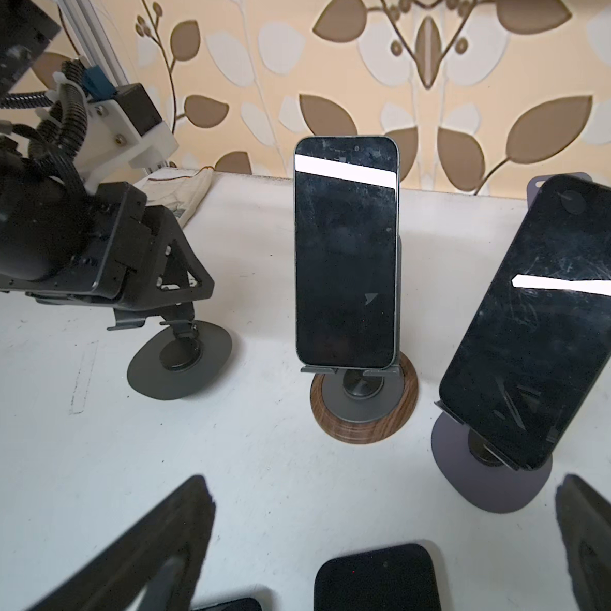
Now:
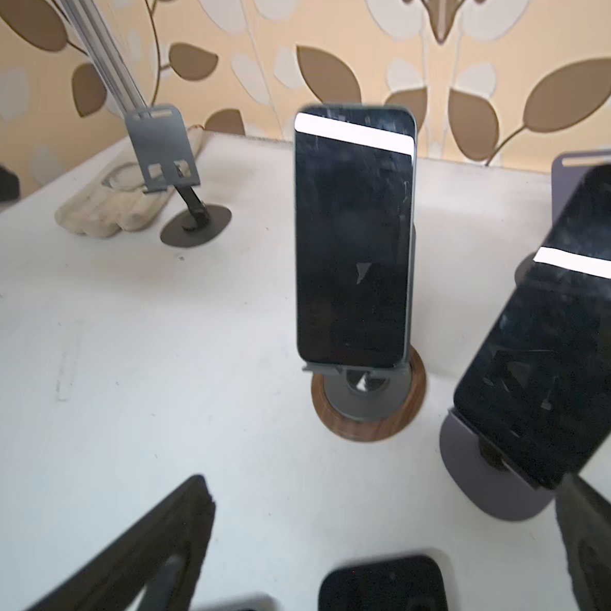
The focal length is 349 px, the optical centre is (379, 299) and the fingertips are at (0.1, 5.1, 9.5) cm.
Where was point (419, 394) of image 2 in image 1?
[412, 398]
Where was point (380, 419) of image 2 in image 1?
[374, 422]
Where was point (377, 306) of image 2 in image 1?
[368, 310]
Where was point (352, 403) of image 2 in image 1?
[348, 407]
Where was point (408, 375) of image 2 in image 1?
[400, 379]
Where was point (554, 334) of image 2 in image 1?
[524, 326]
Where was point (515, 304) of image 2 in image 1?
[489, 301]
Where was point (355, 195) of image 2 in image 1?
[346, 211]
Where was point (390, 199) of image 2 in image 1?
[377, 214]
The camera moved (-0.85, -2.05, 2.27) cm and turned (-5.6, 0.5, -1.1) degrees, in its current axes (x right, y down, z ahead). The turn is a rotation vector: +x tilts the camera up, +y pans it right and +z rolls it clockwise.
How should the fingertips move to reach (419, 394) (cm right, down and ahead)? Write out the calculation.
Match in image 1: (412, 398)
Lens distortion: small
Corrected for the turn = (412, 398) rotated by (5.6, -0.5, 1.1) degrees = (407, 363)
Disparity in y = 363 − 394 = -31 px
Pixels from centre = 363 − 299 = 64 px
Depth = (focal length × move down − pixels from centre × move ahead) / disparity = (349 × (-2.05) − 64 × 2.27) / (-31) = (-715.45 − 145.28) / (-31) = -860.73 / (-31) = 27.8 cm
Right of the camera ≈ 3.2 cm
Down from the camera ≈ 7.0 cm
Offset = (right, down, depth) − fingertips = (3.2, 7.0, 27.8) − (0.1, 5.1, 9.5) = (3.1, 1.9, 18.3) cm
Between the fingers? no
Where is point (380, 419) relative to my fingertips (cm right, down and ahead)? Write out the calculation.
Match in image 1: (374, 422)
Lens distortion: small
Corrected for the turn = (374, 422) rotated by (5.6, -0.5, 1.1) degrees = (369, 385)
Disparity in y = 385 − 419 = -34 px
Pixels from centre = 385 − 299 = 86 px
Depth = (focal length × move down − pixels from centre × move ahead) / disparity = (349 × (-2.05) − 86 × 2.27) / (-34) = (-715.45 − 195.22) / (-34) = -910.67 / (-34) = 26.8 cm
Right of the camera ≈ 0.1 cm
Down from the camera ≈ 8.6 cm
Offset = (right, down, depth) − fingertips = (0.1, 8.6, 26.8) − (0.1, 5.1, 9.5) = (0.0, 3.5, 17.3) cm
Between the fingers? no
